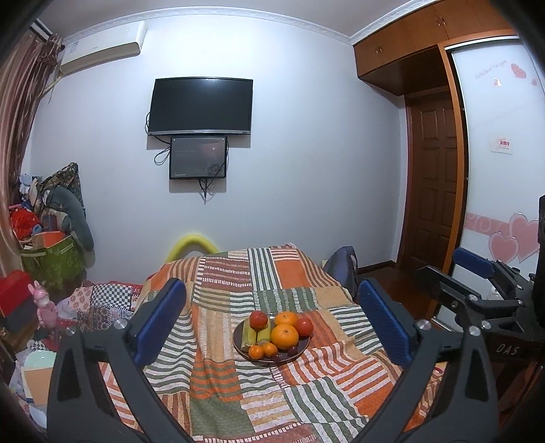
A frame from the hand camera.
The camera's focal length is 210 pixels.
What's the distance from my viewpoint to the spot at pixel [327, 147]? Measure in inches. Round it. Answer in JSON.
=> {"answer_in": 65}
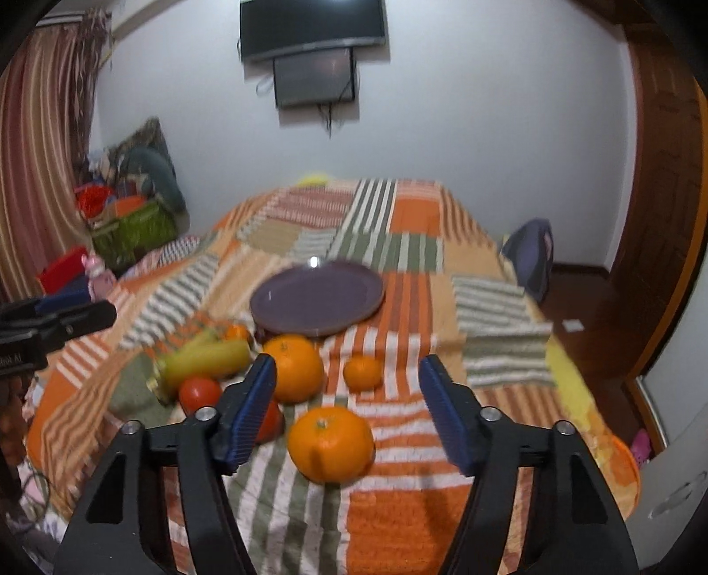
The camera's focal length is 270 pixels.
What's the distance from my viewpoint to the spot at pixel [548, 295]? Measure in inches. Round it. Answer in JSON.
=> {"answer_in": 51}
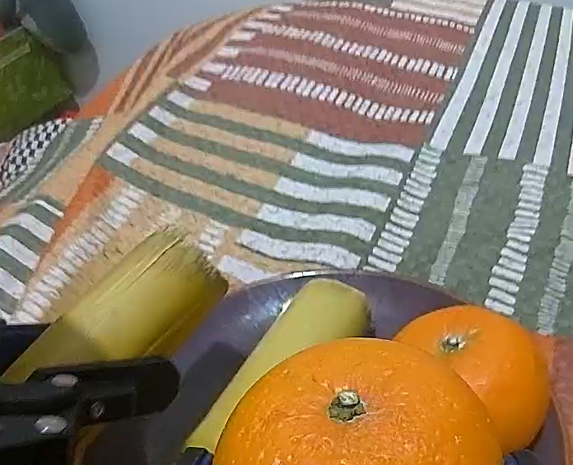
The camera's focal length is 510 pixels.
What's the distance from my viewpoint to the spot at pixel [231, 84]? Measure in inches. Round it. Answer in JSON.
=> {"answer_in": 16}
